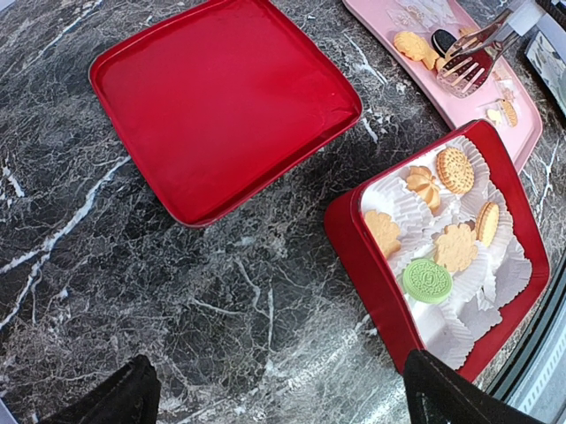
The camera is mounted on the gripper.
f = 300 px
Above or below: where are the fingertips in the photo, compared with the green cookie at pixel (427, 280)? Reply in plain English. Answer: In the photo, the fingertips are below the green cookie at pixel (427, 280).
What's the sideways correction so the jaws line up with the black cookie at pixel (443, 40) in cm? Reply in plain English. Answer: The TCP must translate sideways to align with the black cookie at pixel (443, 40), by 20.6 cm to the right.
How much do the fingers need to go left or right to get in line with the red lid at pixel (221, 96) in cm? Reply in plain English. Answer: With respect to the gripper tips, the lateral displacement of the red lid at pixel (221, 96) is 4.8 cm to the left.
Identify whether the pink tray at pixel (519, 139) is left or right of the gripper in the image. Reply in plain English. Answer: Aligning the TCP with the pink tray at pixel (519, 139) requires a shift to the right.
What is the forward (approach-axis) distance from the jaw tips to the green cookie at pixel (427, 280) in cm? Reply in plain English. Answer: To be level with the green cookie at pixel (427, 280), the gripper must still advance 12.0 cm.
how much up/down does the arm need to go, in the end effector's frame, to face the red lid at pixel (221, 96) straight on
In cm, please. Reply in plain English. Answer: The TCP, moving up or down in the tool frame to center on the red lid at pixel (221, 96), needs to go 7.9 cm up.
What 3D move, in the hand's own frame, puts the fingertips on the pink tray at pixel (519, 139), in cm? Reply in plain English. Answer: Measured from the fingertips in the tool frame, the pink tray at pixel (519, 139) lies 32.8 cm to the right, 5.3 cm up and 26.4 cm forward.
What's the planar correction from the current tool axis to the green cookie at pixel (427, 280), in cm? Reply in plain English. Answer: The sideways and vertical offset from the gripper's axis to the green cookie at pixel (427, 280) is 12.2 cm to the right and 5.4 cm down.
